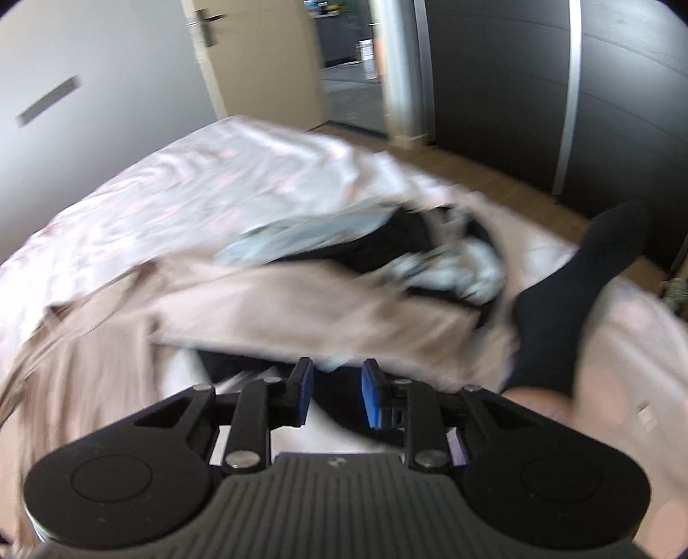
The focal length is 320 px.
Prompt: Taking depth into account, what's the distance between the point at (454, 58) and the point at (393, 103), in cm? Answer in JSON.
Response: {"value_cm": 48.4}

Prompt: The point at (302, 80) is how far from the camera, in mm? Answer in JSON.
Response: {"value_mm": 1869}

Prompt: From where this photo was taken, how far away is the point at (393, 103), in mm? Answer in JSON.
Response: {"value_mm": 1550}

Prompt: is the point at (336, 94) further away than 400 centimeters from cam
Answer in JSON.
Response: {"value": false}

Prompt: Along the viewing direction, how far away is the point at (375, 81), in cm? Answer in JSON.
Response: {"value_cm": 317.6}

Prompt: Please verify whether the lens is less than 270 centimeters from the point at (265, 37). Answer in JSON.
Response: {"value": true}

